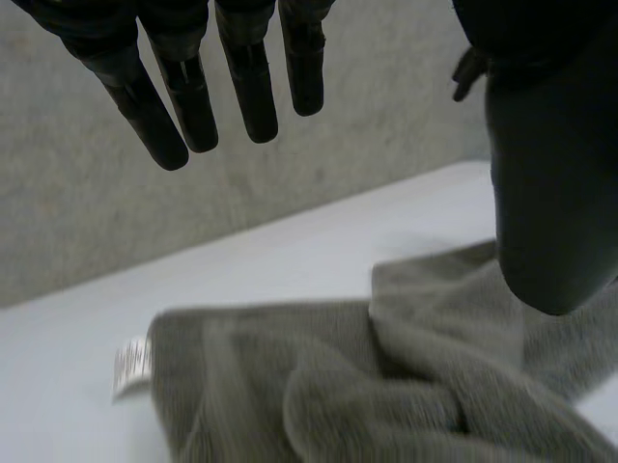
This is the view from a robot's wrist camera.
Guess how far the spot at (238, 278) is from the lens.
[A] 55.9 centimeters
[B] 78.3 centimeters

[A] 55.9 centimeters

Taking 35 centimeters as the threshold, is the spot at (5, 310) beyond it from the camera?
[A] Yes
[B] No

[A] Yes

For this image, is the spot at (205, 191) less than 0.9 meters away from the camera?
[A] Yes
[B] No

[A] Yes

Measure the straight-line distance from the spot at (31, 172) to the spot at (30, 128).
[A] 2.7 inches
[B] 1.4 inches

[A] 2.7 inches

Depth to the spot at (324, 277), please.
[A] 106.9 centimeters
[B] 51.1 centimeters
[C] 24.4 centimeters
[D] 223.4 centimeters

[B] 51.1 centimeters

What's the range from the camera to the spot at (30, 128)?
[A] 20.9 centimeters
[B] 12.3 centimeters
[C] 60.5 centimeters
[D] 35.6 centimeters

[C] 60.5 centimeters

